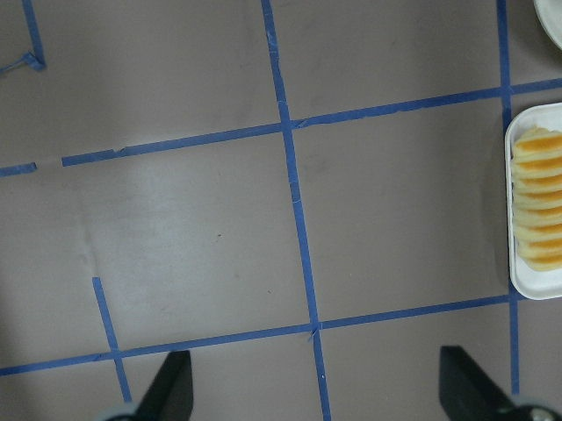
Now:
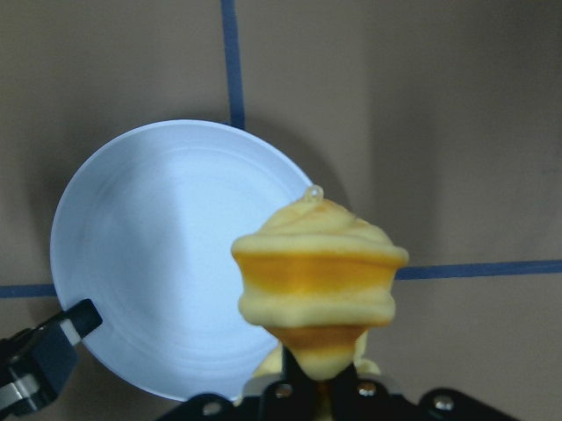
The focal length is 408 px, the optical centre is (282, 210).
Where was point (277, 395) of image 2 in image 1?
on the gripper
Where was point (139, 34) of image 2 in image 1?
out of view
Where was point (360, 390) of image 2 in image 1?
on the gripper
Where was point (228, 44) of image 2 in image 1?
out of view
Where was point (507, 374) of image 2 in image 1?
[254, 209]
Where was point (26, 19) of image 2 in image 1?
out of view
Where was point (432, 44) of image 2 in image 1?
out of view
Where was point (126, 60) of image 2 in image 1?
out of view
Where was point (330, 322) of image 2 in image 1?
moved
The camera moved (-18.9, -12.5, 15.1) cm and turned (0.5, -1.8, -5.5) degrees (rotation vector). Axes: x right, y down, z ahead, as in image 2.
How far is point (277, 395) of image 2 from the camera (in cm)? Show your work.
Same point in image 1: it moves with the camera, so can't triangulate
Depth by eye ≈ 11.1 cm
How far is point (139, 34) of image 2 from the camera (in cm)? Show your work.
Same point in image 1: out of view, so can't triangulate
Depth by eye ≈ 27.6 cm
